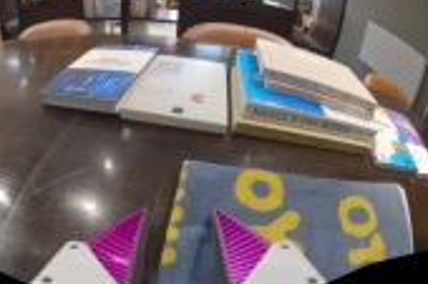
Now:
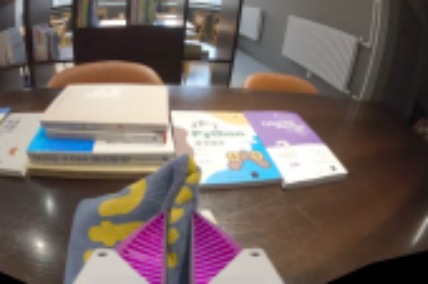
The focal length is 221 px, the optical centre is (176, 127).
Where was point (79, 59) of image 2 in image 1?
[185, 21]
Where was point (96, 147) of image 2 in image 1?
[326, 111]
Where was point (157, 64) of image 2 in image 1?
hidden
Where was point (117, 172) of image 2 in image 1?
[338, 142]
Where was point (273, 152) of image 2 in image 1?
[409, 147]
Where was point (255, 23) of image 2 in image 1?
hidden
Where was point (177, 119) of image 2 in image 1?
hidden
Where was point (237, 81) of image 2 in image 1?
hidden
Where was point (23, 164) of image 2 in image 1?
[226, 117]
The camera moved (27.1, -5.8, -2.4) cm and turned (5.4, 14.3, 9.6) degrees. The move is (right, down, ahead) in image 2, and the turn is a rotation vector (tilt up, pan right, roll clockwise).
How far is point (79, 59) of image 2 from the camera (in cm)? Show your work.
In image 1: (185, 21)
Lens distortion: too large to triangulate
Depth by eye ≈ 132.5 cm
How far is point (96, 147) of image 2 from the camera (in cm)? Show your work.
In image 1: (326, 111)
Lens distortion: too large to triangulate
Depth by eye ≈ 34.1 cm
